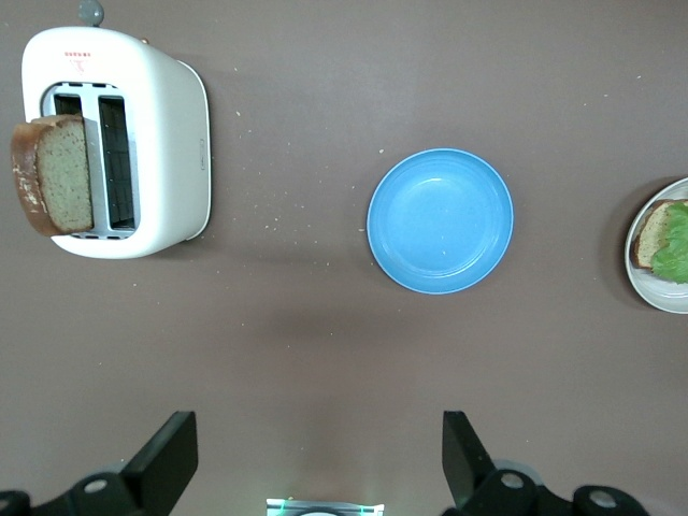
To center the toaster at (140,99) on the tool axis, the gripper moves 18.8 cm to the left and 19.7 cm up.
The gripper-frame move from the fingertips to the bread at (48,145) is 24.5 cm to the left, 14.5 cm up and 20.1 cm forward.
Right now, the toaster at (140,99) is 36.8 cm from the gripper tips.
